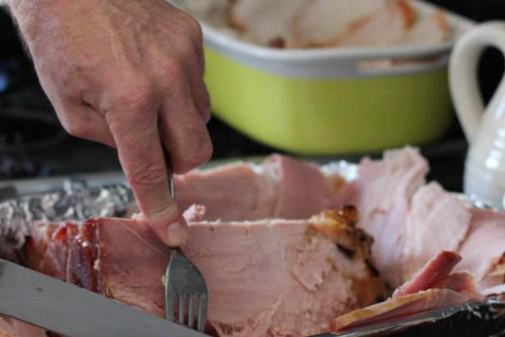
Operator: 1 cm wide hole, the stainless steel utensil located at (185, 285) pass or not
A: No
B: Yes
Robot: A
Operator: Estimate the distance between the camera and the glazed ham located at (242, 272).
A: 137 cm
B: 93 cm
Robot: B
